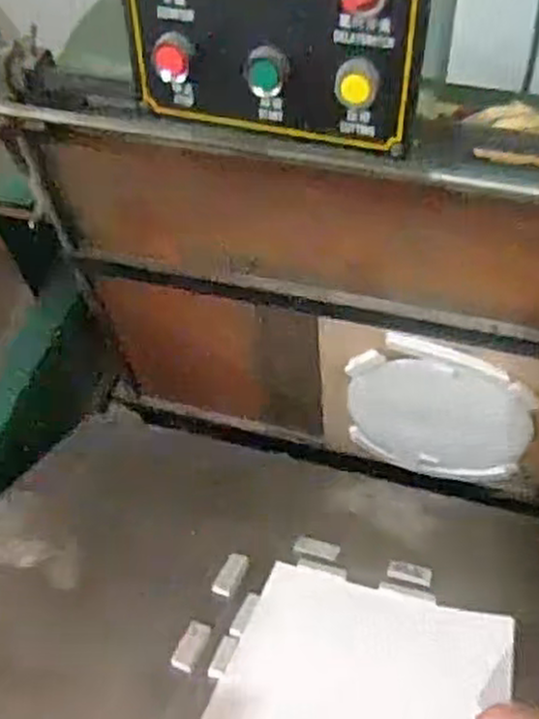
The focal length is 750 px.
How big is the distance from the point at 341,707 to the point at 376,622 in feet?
0.355

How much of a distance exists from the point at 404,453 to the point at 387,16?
716mm

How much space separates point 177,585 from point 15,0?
2.073m

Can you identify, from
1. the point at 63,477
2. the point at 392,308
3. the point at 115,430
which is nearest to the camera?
the point at 392,308

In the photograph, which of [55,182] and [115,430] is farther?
[115,430]

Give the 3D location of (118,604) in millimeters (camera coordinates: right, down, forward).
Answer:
(-155, 252, 772)

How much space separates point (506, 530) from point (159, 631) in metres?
0.422

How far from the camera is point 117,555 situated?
829 millimetres

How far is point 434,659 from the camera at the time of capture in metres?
0.702

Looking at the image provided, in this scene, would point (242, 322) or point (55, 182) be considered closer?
point (55, 182)

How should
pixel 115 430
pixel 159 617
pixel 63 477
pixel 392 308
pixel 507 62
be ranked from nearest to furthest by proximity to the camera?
pixel 159 617 → pixel 392 308 → pixel 63 477 → pixel 115 430 → pixel 507 62

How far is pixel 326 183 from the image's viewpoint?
0.833 m

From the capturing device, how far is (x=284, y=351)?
1.101 meters

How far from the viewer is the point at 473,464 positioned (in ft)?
3.423

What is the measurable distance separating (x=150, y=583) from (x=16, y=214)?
19.15 inches

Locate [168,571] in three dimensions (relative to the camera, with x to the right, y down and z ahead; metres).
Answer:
(-0.108, 0.228, 0.806)

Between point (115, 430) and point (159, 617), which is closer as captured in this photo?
point (159, 617)

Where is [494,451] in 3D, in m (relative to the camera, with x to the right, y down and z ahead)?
(0.308, 0.126, 1.017)

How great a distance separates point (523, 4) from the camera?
1813 mm

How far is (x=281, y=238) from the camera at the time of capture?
0.873m

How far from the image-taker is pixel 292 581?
0.792 meters

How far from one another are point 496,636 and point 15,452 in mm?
637

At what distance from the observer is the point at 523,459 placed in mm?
1000
